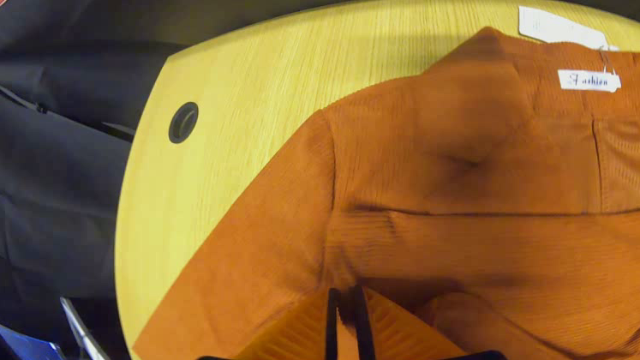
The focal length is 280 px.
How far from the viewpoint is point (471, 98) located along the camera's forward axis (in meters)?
0.151

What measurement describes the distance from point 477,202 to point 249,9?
1.030 ft

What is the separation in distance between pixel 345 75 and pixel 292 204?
131mm

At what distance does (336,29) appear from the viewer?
0.240 metres

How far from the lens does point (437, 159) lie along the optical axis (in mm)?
160

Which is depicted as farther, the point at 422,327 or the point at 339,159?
the point at 339,159

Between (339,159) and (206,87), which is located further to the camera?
(206,87)

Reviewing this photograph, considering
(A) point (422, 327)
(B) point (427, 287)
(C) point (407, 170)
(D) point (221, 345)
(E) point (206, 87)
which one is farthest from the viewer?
(E) point (206, 87)

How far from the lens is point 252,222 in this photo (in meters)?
0.217

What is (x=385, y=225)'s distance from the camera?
0.163m

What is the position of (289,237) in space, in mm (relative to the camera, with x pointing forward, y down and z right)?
(196, 47, -23)

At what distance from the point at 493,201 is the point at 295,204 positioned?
0.134 metres

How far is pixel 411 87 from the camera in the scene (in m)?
0.174

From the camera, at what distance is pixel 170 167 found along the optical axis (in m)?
0.300

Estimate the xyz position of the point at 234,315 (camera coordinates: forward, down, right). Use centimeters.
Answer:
(20.6, 13.2, -7.7)

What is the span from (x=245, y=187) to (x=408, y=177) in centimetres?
14.1

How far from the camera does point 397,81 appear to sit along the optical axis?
181mm
